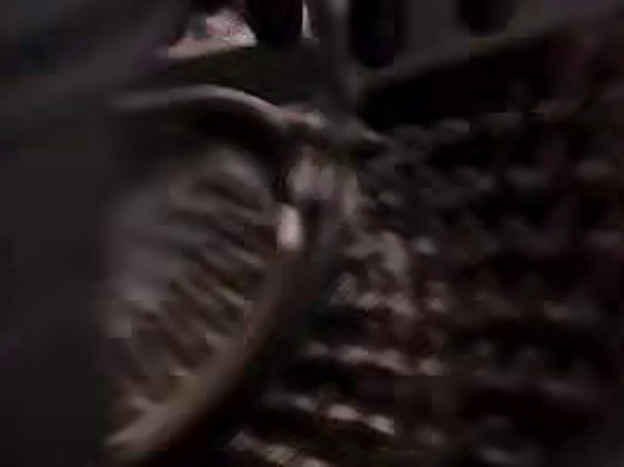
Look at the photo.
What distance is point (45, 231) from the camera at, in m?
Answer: 0.092 m from the camera.
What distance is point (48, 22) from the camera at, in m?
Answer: 0.077 m from the camera.
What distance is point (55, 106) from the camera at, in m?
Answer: 0.085 m from the camera.
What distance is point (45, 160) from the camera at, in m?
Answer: 0.088 m from the camera.
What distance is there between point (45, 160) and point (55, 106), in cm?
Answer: About 0.7 cm.
